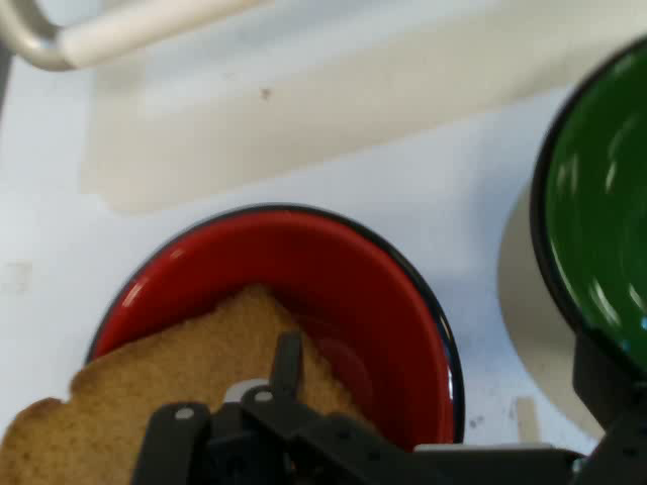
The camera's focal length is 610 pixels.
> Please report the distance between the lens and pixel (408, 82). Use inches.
12.9 in
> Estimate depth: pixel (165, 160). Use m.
0.358 m
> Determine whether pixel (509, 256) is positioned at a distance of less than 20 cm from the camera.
no
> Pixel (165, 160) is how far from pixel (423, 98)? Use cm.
15.1 cm
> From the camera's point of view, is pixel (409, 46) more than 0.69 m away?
no
